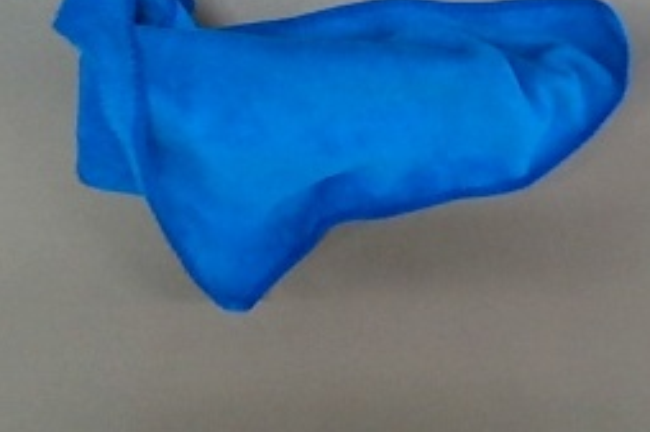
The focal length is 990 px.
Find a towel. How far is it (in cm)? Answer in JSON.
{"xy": [262, 136], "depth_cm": 44.0}
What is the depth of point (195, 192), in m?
0.445
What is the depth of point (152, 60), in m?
0.424
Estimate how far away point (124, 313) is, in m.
0.493
